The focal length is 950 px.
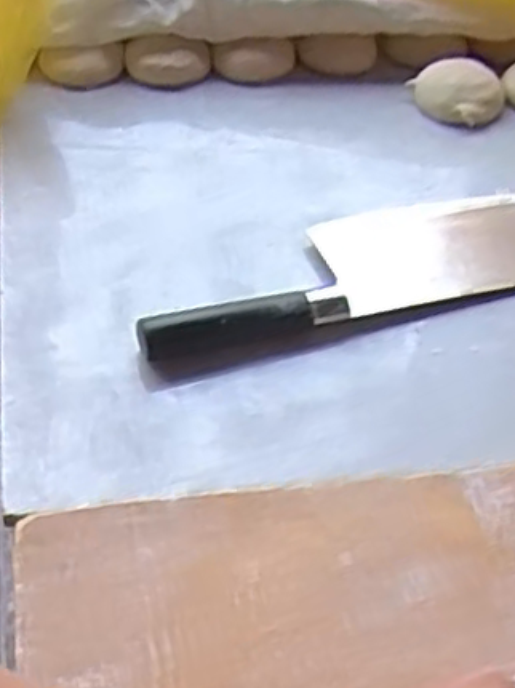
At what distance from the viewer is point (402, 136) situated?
66.4 cm

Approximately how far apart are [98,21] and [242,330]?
286mm

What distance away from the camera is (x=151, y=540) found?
435 mm

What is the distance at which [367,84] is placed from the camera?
0.706 m

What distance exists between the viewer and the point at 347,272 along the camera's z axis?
1.820 ft

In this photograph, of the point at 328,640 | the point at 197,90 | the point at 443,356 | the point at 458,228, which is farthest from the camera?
the point at 197,90

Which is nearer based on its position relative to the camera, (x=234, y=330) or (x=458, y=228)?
(x=234, y=330)

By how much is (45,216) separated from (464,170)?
276 millimetres

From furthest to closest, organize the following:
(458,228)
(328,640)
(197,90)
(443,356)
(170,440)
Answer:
(197,90)
(458,228)
(443,356)
(170,440)
(328,640)

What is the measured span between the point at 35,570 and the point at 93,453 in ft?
0.232

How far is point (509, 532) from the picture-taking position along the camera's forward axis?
18.01 inches

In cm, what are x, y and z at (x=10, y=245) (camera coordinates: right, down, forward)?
(-14.9, -6.0, 56.5)

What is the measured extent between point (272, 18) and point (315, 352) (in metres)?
0.287

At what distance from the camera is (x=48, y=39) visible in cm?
67.1

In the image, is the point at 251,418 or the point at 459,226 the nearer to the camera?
the point at 251,418

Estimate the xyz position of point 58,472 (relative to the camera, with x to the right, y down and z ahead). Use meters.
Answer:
(-0.098, 0.063, 0.462)

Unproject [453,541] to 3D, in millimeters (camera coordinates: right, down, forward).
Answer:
(89, 90, 451)

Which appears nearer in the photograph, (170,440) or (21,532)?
(21,532)

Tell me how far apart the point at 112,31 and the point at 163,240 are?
0.657 ft

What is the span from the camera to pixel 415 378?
52.0cm

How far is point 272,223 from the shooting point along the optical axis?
593 millimetres

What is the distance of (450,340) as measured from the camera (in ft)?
1.773

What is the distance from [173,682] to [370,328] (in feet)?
0.759
